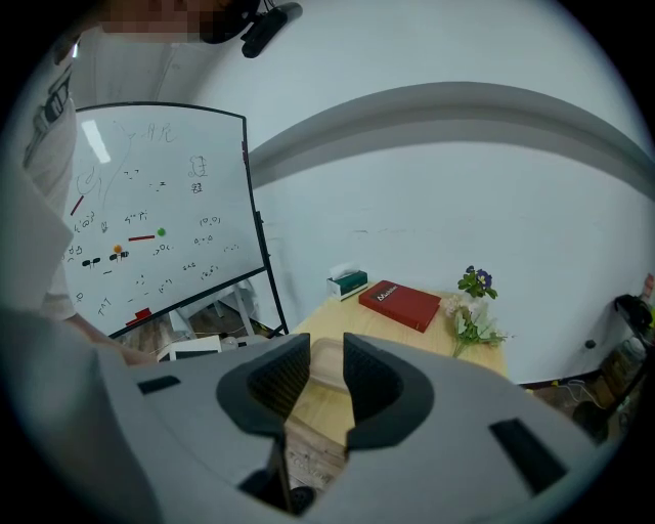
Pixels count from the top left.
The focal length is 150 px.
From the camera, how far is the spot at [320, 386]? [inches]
10.6in.
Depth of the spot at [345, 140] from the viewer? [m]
0.564m.
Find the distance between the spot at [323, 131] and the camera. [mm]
576mm.
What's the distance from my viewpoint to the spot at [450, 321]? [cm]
37.1cm.
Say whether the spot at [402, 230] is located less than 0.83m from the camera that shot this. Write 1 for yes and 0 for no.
1
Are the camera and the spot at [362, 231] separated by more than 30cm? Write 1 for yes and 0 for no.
1
